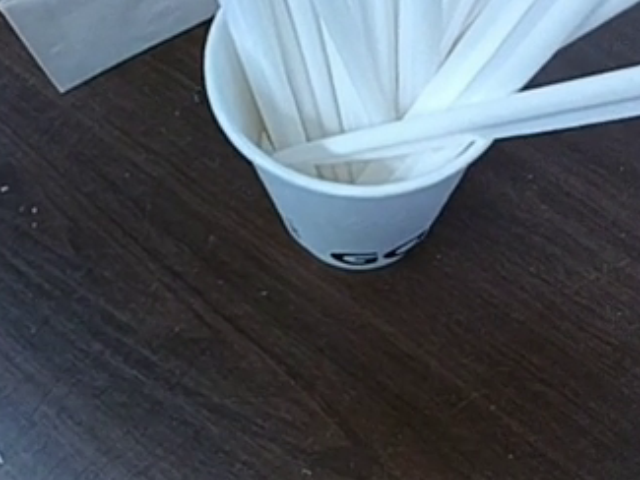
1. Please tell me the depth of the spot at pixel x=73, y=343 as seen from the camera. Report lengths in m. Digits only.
0.27
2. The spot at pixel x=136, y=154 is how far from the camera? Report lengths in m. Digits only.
0.30
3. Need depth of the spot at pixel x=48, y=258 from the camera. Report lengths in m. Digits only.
0.28
